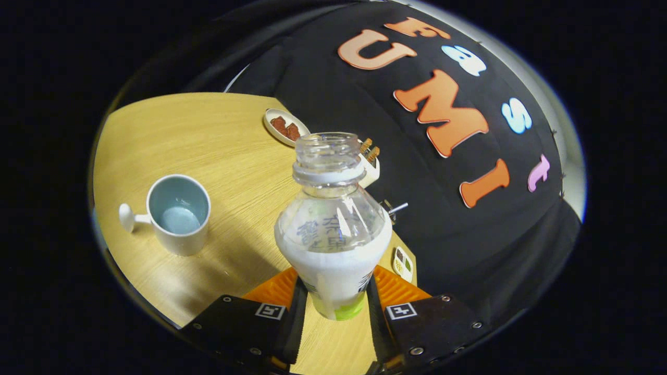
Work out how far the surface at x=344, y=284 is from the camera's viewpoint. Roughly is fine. Around 8 cm.
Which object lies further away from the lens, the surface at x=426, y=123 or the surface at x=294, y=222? The surface at x=426, y=123.
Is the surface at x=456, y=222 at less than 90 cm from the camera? Yes.
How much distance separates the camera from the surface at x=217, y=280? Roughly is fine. Around 16 cm.
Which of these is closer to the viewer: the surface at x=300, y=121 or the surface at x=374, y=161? The surface at x=374, y=161.
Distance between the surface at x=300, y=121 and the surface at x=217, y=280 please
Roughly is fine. Around 69 cm.
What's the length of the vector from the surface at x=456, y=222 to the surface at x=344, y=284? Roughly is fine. Around 80 cm.
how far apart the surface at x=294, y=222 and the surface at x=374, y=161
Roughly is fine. Around 46 cm.
